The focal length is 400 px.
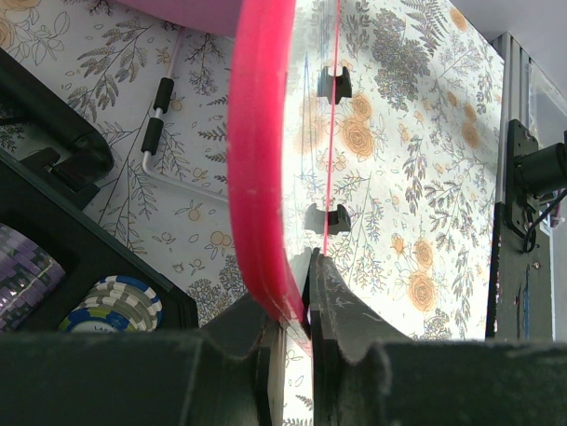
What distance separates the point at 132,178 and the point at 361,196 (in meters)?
0.21

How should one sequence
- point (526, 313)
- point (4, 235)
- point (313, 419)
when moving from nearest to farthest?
point (313, 419), point (4, 235), point (526, 313)

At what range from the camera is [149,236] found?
0.28 m

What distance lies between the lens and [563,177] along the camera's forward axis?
50.7cm

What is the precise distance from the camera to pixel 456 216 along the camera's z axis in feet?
1.53

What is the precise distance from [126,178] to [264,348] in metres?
0.24

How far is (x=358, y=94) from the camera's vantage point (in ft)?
1.43

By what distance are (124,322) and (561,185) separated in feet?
1.85

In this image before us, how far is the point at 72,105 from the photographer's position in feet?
0.90

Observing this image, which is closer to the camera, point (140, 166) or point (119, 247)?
point (119, 247)

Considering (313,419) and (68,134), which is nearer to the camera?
(313,419)

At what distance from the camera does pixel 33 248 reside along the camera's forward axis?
18.1 centimetres

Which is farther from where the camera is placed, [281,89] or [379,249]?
[379,249]

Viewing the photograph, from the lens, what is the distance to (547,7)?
2.166ft

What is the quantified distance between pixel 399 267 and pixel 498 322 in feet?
0.54

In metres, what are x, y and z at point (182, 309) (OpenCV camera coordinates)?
(-0.055, 0.053, 0.223)

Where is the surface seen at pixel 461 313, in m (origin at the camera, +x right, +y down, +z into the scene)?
(0.194, 0.110, 0.423)

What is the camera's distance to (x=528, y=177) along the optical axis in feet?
1.78

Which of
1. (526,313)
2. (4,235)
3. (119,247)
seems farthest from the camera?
(526,313)

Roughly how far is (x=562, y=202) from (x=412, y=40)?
1.225 ft

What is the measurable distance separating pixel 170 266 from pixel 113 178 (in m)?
0.07

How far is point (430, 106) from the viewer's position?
504 mm

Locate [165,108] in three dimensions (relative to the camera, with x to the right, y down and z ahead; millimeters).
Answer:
(-88, -78, 306)
